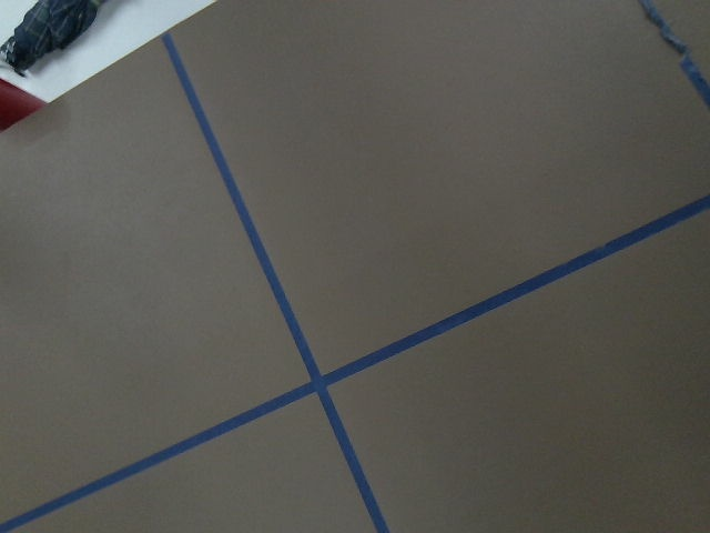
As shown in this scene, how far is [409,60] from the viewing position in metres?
0.48

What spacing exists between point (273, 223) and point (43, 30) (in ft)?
1.49

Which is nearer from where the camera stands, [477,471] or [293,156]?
[477,471]

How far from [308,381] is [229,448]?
3.83 inches

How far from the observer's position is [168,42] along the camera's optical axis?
534 millimetres

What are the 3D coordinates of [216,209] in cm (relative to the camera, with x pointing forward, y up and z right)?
(50.1, 5.8, -13.5)

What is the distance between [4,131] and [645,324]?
2.178 ft

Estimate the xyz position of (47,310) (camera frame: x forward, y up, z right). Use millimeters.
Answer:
(528, -42, -316)

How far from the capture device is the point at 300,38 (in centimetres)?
50.3

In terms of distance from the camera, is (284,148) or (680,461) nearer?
(680,461)

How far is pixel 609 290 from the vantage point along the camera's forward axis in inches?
16.50

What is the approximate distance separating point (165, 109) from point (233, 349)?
0.833ft

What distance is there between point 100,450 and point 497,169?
45.6 centimetres

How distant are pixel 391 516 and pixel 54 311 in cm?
38.7

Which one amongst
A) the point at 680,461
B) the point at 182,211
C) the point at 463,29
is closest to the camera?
the point at 680,461

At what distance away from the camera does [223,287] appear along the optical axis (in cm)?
49.1

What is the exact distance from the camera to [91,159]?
1.761ft

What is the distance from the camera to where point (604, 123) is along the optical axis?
43.5 cm

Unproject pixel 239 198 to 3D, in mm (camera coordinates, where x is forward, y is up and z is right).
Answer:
(498, 69, -112)

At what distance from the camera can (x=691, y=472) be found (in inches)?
15.41

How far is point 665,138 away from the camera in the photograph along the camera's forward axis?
16.67 inches

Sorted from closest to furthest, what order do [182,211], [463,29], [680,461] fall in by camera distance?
[680,461] < [463,29] < [182,211]
